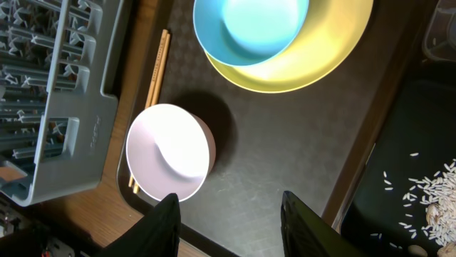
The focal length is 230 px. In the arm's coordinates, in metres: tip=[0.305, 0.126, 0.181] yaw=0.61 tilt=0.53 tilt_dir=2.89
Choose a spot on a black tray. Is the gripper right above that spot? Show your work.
Black tray: at (286, 133)
Spot straight below the gripper: (284, 152)
Offset right in the image ≈ 0.002 m
Offset up in the image ≈ 0.023 m
Image right, in the arm's axes = (cos(yaw), sin(yaw)) = (cos(0.61), sin(0.61)) = (0.820, 0.573)
Image up, in the arm's axes = (-sin(yaw), cos(yaw)) = (-0.573, 0.820)
Move = offset right × image right + offset up × image up = 0.002 × (0.820, 0.573) + 0.023 × (-0.573, 0.820) = (-0.012, 0.020) m
New position = tip + move = (0.305, 0.126) + (-0.012, 0.020) = (0.293, 0.146) m
Length of the move = √((-0.012)² + 0.020²) = 0.023 m
Lined up (within 0.02 m)? 0.023 ≥ 0.02, so no
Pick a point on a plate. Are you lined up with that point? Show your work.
Plate: at (328, 38)
Spot straight below the gripper: (284, 152)
Offset right in the image ≈ 0.046 m
Offset up in the image ≈ 0.125 m
Image right, in the arm's axes = (cos(yaw), sin(yaw)) = (cos(0.61), sin(0.61)) = (0.820, 0.573)
Image up, in the arm's axes = (-sin(yaw), cos(yaw)) = (-0.573, 0.820)
Move = offset right × image right + offset up × image up = 0.046 × (0.820, 0.573) + 0.125 × (-0.573, 0.820) = (-0.034, 0.129) m
New position = tip + move = (0.305, 0.126) + (-0.034, 0.129) = (0.271, 0.255) m
Length of the move = √((-0.034)² + 0.129²) = 0.133 m
Lined up (within 0.02 m)? 0.133 ≥ 0.02, so no
